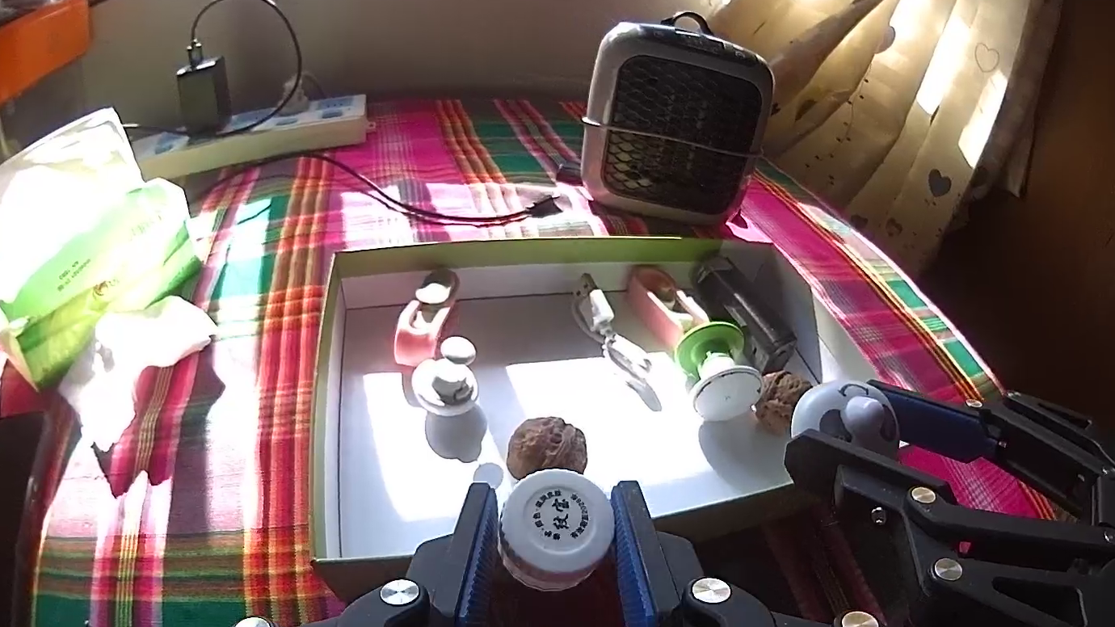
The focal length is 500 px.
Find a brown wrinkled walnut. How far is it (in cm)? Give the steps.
Pixel: (540, 441)
Endpoints: (508, 450), (585, 443)
Size in pixels = sqrt((585 - 508)**2 + (450 - 443)**2) = 77 px
True size ~ 2.7 cm
Depth = focal length * true size / size in pixels = 500 * 2.7 / 77 = 17.5 cm
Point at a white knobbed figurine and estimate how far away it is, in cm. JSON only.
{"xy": [850, 412], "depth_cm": 13.8}
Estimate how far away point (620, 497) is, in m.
0.112
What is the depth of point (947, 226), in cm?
67.6
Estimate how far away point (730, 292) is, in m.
0.245
